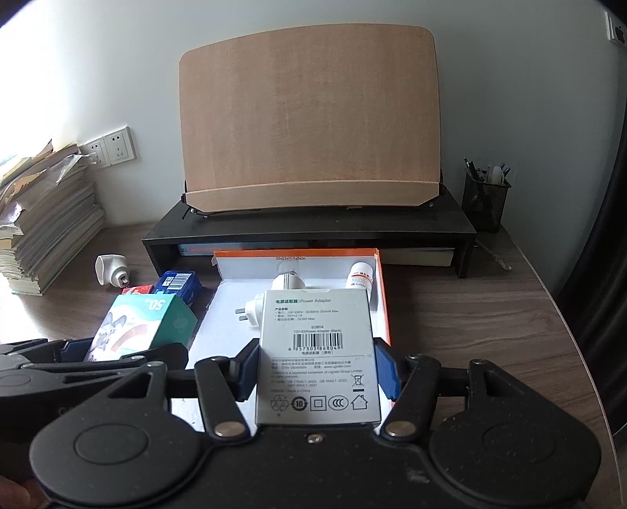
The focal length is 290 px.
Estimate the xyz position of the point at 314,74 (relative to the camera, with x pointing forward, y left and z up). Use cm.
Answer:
(33.6, 0.1, 27.5)

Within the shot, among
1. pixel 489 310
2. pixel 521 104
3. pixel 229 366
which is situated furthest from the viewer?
pixel 521 104

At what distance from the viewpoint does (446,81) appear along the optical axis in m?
0.390

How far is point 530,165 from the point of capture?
0.449m

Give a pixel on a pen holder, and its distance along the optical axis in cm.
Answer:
(486,200), 43.9 cm

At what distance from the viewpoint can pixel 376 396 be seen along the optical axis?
113 millimetres

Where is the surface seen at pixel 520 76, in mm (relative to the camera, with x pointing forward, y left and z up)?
(345, -381, 368)

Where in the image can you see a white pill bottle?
(363, 280)

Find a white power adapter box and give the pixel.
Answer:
(318, 352)

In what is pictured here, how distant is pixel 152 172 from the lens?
55.9 centimetres

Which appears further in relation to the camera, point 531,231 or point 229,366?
point 531,231

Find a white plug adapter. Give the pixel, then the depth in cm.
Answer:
(253, 312), 31.5 cm

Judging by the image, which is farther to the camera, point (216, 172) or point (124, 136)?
point (124, 136)

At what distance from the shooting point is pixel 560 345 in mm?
265

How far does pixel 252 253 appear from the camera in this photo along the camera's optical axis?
391 millimetres

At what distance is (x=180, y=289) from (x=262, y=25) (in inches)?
18.20

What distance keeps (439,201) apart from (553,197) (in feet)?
1.184

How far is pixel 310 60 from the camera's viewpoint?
32.6cm

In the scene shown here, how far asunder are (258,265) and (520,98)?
0.566m

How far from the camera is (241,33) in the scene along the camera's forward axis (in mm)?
374

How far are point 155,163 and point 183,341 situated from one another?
21.27 inches
